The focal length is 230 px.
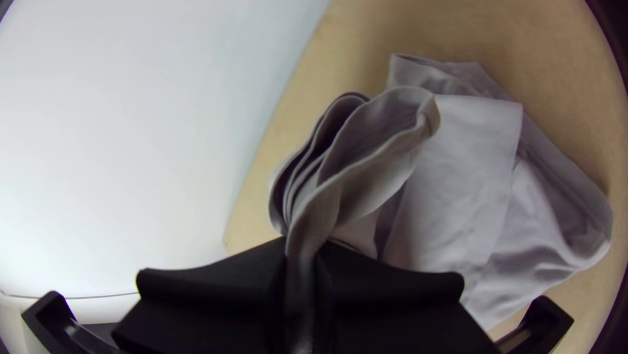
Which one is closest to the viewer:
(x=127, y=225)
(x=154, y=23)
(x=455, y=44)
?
(x=455, y=44)

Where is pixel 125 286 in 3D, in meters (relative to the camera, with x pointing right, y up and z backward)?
(-0.642, -0.396, -0.578)

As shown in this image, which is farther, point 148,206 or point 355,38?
point 148,206

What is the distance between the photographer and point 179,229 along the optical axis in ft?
1.651

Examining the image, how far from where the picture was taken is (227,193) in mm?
497

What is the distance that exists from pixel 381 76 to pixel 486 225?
174 millimetres

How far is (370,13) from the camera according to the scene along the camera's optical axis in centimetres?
19.8

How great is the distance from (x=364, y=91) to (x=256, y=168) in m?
0.260

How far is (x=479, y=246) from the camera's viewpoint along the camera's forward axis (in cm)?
13.6

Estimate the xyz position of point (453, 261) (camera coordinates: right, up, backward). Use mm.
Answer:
(130, -69, -150)

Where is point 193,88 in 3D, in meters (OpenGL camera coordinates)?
(-0.156, 0.133, -0.286)

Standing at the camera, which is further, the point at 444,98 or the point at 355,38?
the point at 355,38

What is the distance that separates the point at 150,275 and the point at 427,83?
21.7cm

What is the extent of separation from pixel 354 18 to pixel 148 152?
0.366 metres

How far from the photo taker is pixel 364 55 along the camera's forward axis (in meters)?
0.217

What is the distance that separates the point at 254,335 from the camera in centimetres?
3.4

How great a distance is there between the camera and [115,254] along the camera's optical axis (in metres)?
0.436

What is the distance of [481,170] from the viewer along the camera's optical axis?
0.135m

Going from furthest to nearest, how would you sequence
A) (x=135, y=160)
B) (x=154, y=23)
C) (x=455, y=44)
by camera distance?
1. (x=135, y=160)
2. (x=154, y=23)
3. (x=455, y=44)

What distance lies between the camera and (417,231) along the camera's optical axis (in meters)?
0.167

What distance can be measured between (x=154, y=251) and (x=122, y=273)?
191 millimetres

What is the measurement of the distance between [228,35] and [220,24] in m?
0.021

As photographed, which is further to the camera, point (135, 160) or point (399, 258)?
point (135, 160)
